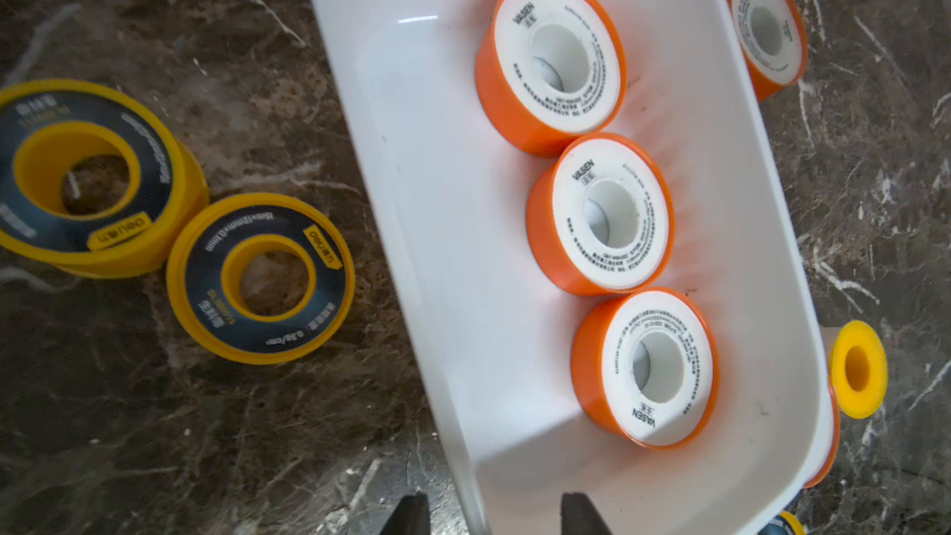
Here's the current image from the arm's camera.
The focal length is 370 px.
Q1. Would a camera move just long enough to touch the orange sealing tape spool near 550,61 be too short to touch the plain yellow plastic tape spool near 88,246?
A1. no

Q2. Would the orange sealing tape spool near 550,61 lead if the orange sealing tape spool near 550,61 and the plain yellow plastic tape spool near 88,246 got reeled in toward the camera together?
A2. no

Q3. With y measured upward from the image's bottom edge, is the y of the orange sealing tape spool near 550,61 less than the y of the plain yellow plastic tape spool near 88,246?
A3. no

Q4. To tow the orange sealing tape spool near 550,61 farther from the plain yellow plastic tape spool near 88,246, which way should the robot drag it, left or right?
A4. right

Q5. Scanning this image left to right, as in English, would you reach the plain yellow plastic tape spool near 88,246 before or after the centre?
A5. before

